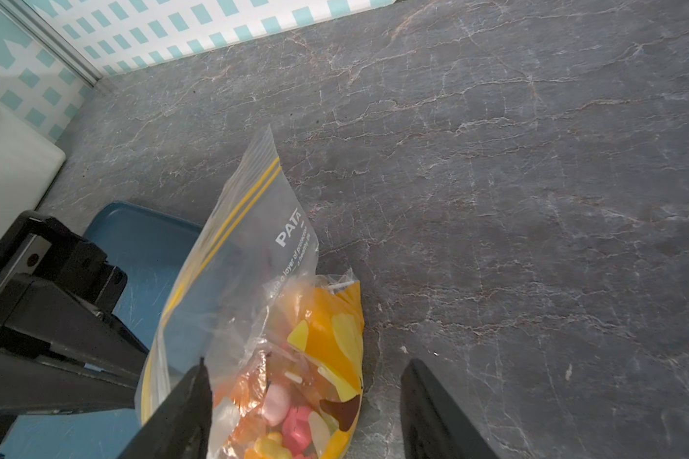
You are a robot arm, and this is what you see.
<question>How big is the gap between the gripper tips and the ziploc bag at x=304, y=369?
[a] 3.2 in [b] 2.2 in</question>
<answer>[a]</answer>
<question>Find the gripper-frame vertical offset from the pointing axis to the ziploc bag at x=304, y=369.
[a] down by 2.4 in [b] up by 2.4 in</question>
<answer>[a]</answer>
